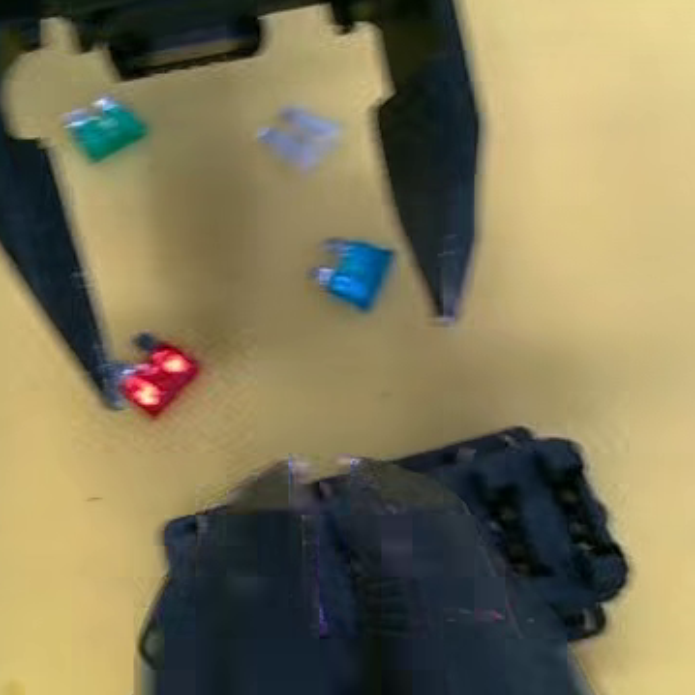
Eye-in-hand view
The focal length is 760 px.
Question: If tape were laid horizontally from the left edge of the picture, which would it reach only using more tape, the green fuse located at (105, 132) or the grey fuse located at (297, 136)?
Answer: the grey fuse

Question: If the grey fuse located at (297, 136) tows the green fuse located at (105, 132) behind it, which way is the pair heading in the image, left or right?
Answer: right

